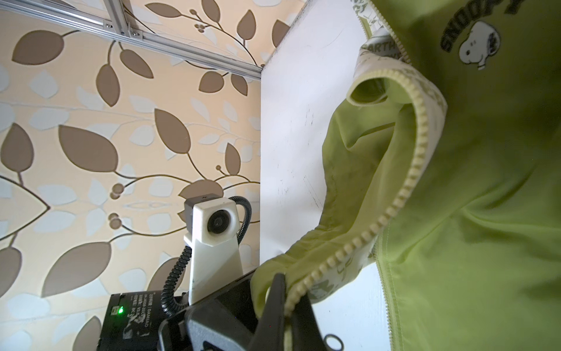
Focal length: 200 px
**Question:** Estimate depth: point x=394, y=277. A rough figure will do.
**Answer:** That's 22cm.

**Question:** How far into the scene is point x=357, y=282, counting from the camera? A rough figure will do.
**Answer:** Roughly 30cm.

**Question:** Along the viewing direction, how far away is point x=114, y=130? A rough figure will do.
**Answer:** About 57cm from the camera.

**Question:** Judging from the image, how far is point x=357, y=282 from point x=394, y=277? A rough figure will do.
**Answer:** I get 9cm.

**Question:** Say the depth of point x=57, y=288. A rough figure will do.
**Answer:** I'd estimate 49cm.

**Question:** how far between point x=239, y=121 and point x=90, y=143
A rough figure will do.
**Answer:** It comes to 43cm.

